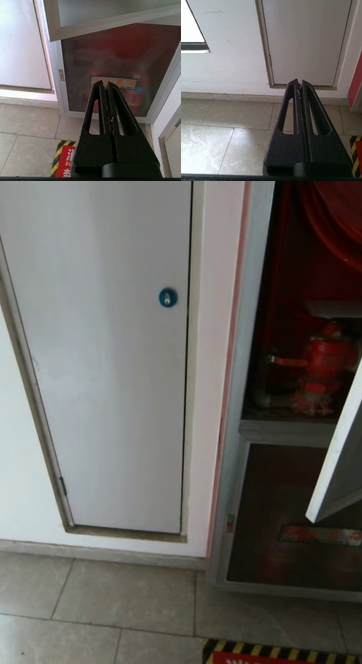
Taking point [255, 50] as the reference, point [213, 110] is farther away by 0.38m.
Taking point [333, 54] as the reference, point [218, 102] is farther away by 0.49m.
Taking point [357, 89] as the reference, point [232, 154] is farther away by 0.18m.
